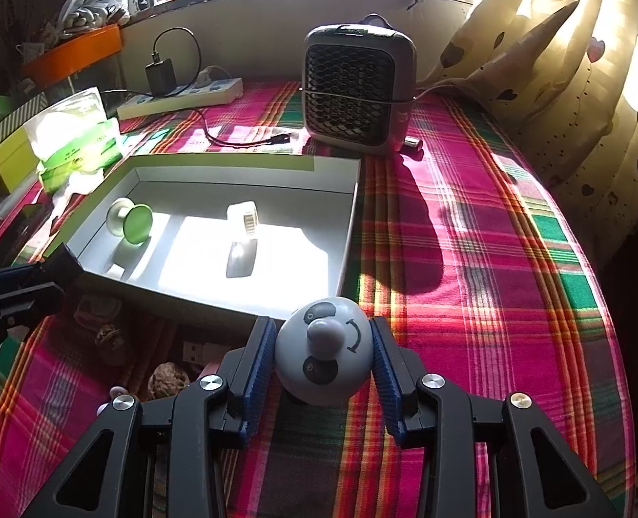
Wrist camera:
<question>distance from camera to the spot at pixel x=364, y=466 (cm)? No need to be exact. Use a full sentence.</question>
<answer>From the lens, the spot at pixel x=364, y=466 is about 12 centimeters away.</answer>
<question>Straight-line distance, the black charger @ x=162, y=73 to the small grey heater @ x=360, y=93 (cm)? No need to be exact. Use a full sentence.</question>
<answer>The straight-line distance between the black charger @ x=162, y=73 and the small grey heater @ x=360, y=93 is 40 centimeters.</answer>
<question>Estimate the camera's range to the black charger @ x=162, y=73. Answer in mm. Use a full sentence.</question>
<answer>Looking through the camera, the black charger @ x=162, y=73 is about 406 millimeters away.</answer>
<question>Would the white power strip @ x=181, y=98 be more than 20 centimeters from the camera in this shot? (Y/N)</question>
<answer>Y</answer>
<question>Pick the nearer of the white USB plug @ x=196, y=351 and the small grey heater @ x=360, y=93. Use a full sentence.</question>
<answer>Between the small grey heater @ x=360, y=93 and the white USB plug @ x=196, y=351, the nearer to the camera turns out to be the white USB plug.</answer>
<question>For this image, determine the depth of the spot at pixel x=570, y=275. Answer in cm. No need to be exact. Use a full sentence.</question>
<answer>Looking through the camera, the spot at pixel x=570, y=275 is about 19 centimeters away.</answer>
